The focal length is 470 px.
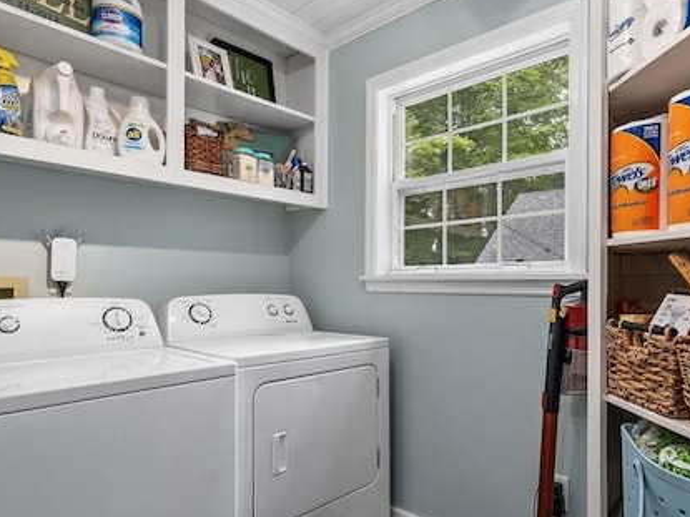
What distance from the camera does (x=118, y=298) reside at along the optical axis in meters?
1.99

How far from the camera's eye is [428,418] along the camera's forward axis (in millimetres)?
2037

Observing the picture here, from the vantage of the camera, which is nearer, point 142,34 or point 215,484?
point 215,484

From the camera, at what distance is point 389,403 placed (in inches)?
85.5

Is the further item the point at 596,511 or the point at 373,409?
the point at 373,409

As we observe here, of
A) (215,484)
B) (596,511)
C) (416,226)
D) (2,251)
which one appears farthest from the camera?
(416,226)

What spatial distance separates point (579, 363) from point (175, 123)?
178 centimetres

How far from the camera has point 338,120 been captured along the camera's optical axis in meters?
2.52

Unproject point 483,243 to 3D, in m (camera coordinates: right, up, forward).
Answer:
(0.62, 0.06, 2.05)

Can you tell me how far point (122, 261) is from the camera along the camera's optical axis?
2.15 meters

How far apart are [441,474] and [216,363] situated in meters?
1.12

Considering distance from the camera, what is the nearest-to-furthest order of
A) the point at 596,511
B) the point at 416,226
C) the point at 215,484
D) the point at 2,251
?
the point at 596,511 → the point at 215,484 → the point at 2,251 → the point at 416,226

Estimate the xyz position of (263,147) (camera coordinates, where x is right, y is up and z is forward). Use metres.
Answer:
(-0.43, 0.59, 2.63)

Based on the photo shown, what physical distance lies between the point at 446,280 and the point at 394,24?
124 centimetres

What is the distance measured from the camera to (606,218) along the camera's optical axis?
117 cm

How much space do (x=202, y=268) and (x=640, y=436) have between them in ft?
6.53

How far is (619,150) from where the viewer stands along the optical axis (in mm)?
1139

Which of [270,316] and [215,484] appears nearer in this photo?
[215,484]

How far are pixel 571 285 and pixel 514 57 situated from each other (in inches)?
40.6

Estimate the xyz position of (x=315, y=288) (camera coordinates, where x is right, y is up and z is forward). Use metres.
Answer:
(-0.16, -0.17, 2.61)

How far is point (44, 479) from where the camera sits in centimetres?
119

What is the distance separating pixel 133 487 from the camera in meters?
1.32

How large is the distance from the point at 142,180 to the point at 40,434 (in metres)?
1.05
